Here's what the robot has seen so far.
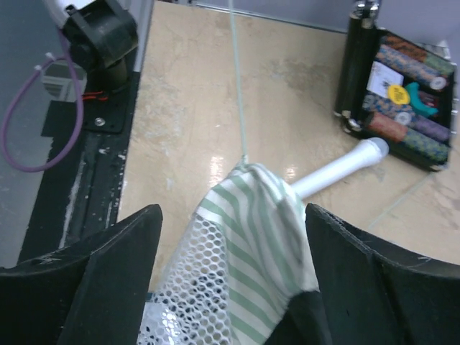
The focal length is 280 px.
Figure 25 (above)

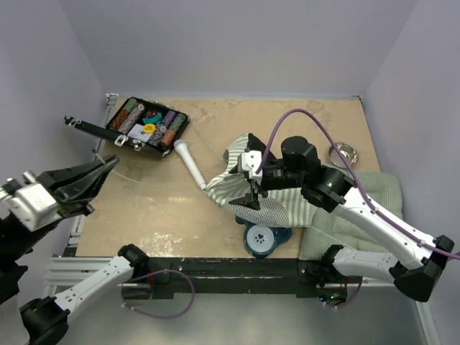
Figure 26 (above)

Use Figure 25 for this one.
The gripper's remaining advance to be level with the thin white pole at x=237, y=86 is 39.1 centimeters.
